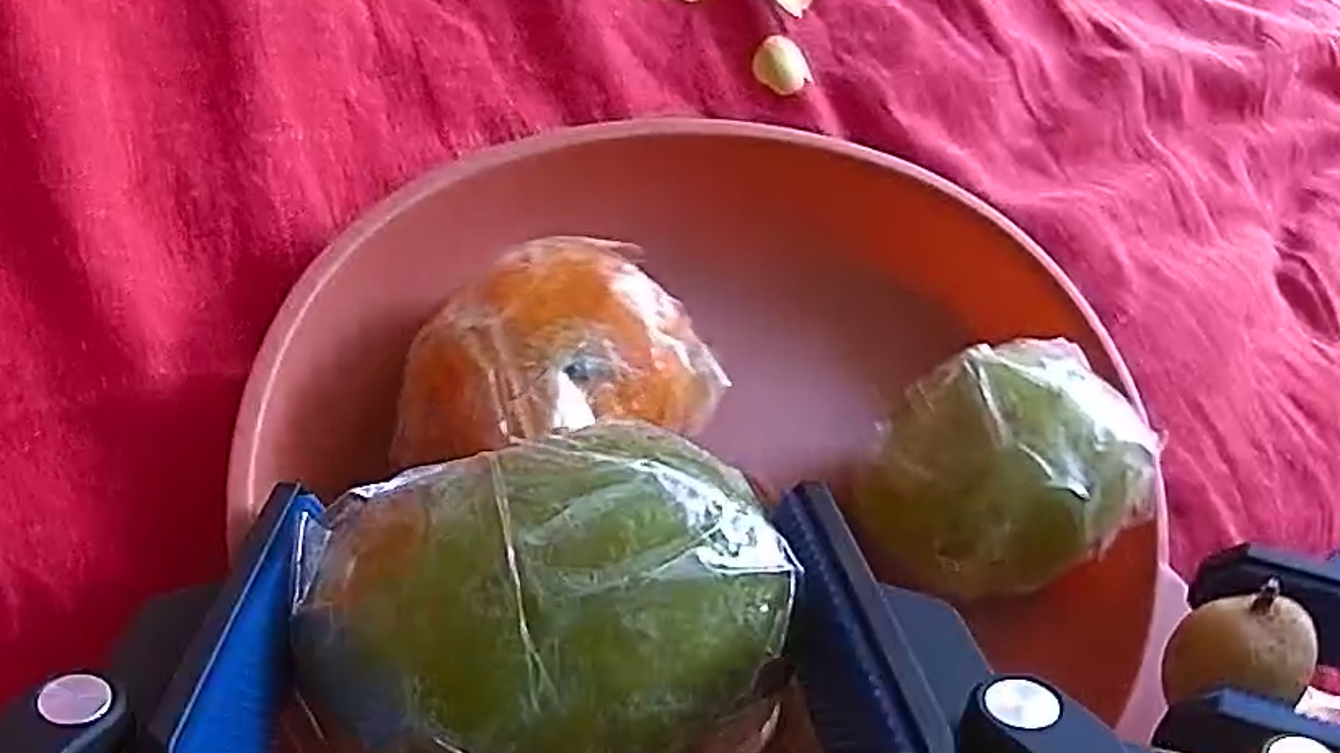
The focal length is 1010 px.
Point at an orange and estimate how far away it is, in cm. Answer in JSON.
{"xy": [564, 339], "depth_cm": 13.1}
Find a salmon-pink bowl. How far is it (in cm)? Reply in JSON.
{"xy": [828, 266], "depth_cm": 17.5}
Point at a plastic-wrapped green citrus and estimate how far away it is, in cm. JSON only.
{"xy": [538, 634], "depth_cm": 9.0}
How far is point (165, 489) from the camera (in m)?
0.129
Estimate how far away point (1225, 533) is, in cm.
17.0
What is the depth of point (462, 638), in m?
0.090
